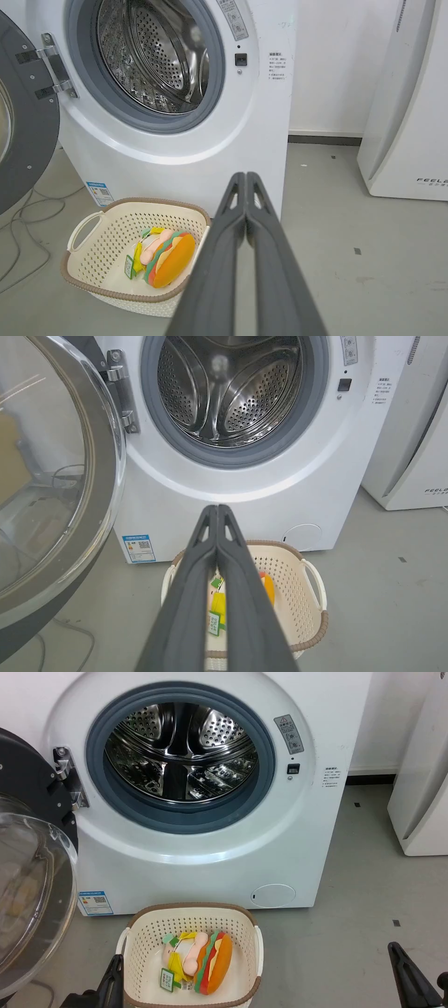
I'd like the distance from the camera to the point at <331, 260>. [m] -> The distance between the camera and the point at <331, 260> comes out to 0.598 meters.
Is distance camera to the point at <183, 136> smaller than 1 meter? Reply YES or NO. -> YES
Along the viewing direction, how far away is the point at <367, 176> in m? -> The depth of the point at <367, 176> is 0.761 meters.
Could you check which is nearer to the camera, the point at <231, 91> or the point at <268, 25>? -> Of the point at <231, 91> and the point at <268, 25>, the one in front from the camera's view is the point at <268, 25>.
